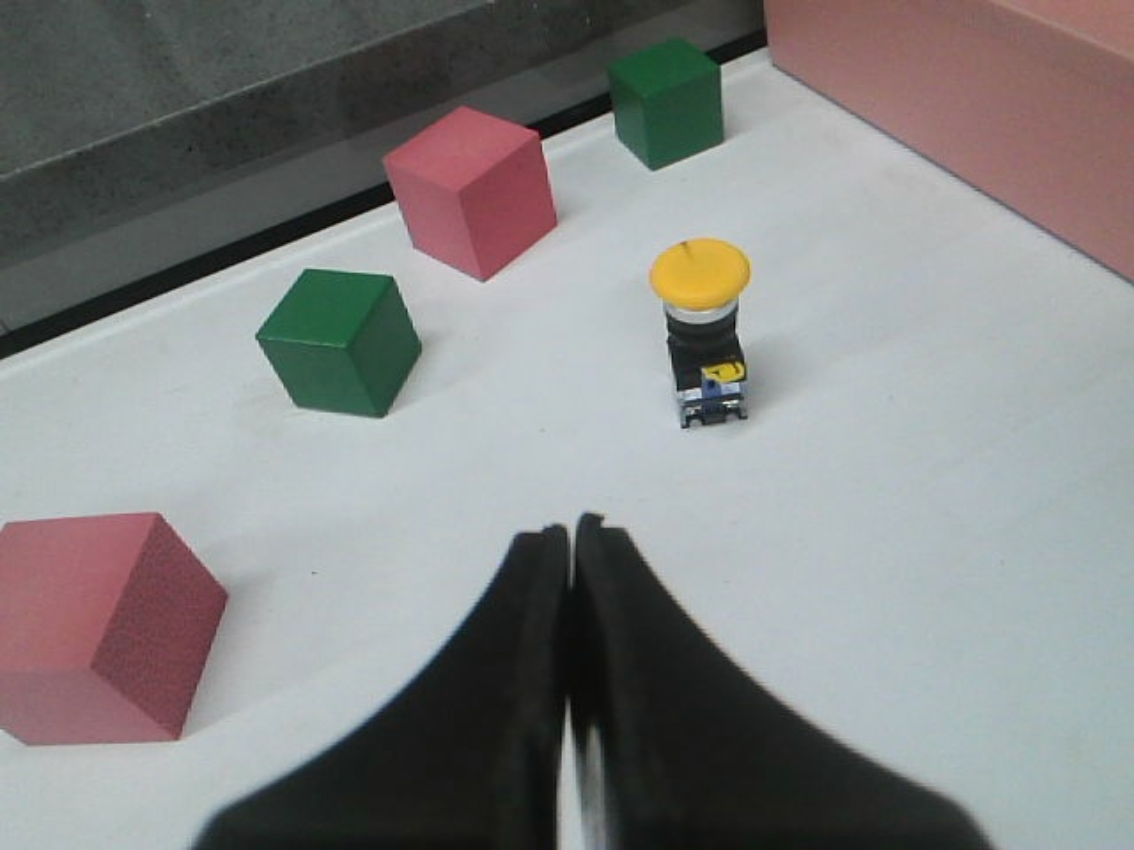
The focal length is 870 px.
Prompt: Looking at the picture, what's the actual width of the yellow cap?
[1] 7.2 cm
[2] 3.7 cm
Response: [2] 3.7 cm

